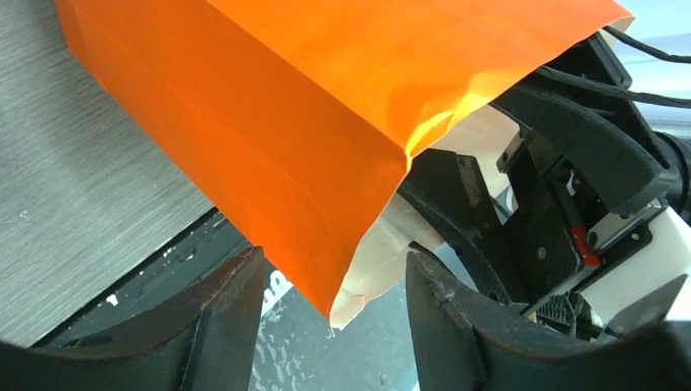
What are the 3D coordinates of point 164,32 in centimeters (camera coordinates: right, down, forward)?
(-7.9, -7.2, 19.1)

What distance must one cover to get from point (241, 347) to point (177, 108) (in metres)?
0.150

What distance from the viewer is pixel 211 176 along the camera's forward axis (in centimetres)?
23.1

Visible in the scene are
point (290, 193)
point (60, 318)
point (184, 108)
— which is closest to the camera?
point (290, 193)

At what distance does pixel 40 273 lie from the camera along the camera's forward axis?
0.309m

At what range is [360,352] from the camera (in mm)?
584

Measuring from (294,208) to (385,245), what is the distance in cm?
8.5

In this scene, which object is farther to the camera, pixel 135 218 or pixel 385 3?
pixel 135 218

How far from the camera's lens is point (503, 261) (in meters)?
0.228

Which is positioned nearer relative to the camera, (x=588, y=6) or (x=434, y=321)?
(x=434, y=321)

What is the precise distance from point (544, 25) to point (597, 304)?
0.391 feet

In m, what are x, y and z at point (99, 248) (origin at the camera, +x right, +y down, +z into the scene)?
(-0.190, 0.041, 0.335)

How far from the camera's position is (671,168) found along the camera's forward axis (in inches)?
5.83

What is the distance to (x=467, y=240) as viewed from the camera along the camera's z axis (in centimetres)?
23.2

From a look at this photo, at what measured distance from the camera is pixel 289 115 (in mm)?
156

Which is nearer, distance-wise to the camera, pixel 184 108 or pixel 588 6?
pixel 588 6

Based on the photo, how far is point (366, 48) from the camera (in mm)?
151

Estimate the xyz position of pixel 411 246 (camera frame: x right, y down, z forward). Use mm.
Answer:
(38, 30, 254)

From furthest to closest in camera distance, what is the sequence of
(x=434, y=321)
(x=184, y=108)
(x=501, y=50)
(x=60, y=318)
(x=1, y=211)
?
(x=60, y=318)
(x=1, y=211)
(x=184, y=108)
(x=501, y=50)
(x=434, y=321)

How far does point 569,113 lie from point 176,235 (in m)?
0.325

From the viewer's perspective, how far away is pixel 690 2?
632mm

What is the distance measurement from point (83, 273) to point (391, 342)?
1.417 feet

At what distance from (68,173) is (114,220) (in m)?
0.049
